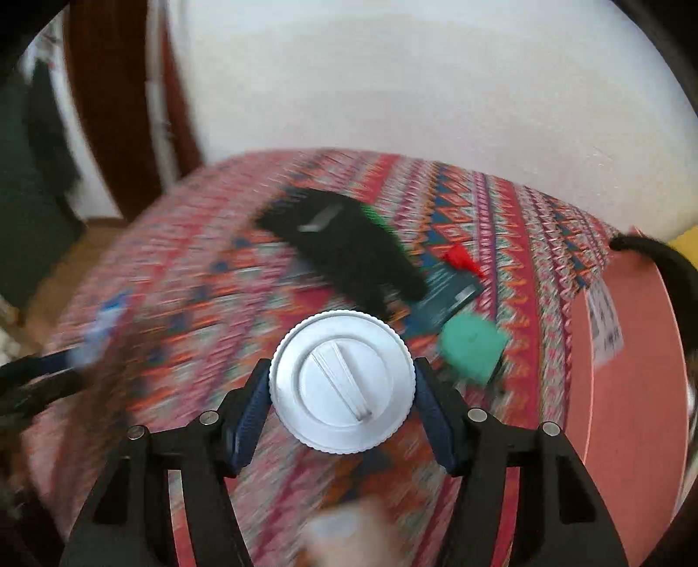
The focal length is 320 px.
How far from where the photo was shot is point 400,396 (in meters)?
0.09

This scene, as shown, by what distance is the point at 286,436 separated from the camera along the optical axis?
22.2 cm

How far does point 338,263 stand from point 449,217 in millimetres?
163

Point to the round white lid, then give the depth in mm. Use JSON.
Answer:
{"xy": [343, 382], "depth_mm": 94}

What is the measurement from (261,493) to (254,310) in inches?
6.61

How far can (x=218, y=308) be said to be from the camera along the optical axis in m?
0.30

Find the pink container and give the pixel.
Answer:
(624, 371)

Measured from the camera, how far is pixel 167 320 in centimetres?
29.0

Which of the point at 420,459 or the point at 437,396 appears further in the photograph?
the point at 420,459

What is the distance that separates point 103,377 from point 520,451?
0.36 meters

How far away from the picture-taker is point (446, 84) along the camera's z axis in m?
0.46

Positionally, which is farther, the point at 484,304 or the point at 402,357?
the point at 484,304

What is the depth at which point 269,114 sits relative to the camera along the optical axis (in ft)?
1.98

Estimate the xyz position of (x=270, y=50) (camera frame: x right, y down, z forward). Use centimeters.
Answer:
(-17.0, -51.4, 47.4)

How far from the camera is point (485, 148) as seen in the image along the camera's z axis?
52.9 cm

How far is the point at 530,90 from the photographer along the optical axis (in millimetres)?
402

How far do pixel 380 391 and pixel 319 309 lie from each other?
20.2 cm

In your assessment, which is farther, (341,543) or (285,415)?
(341,543)

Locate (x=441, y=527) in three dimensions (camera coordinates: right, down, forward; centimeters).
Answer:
(6.1, 15.6, 17.5)
